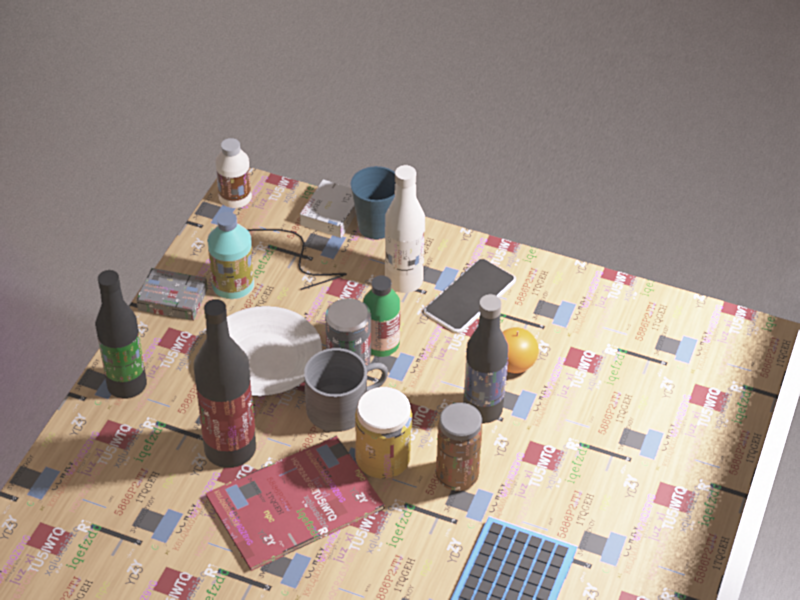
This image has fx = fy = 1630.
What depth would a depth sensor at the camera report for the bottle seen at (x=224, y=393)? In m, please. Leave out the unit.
2.21
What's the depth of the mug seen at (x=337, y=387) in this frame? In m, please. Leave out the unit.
2.44
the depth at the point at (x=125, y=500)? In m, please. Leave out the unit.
2.30
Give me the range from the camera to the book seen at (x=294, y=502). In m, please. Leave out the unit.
2.29
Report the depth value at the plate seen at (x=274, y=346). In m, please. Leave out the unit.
2.49
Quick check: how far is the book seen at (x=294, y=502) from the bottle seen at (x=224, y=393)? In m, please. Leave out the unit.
0.20
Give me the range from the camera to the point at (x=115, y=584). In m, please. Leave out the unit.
2.20
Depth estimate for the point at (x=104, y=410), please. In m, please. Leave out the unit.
2.41
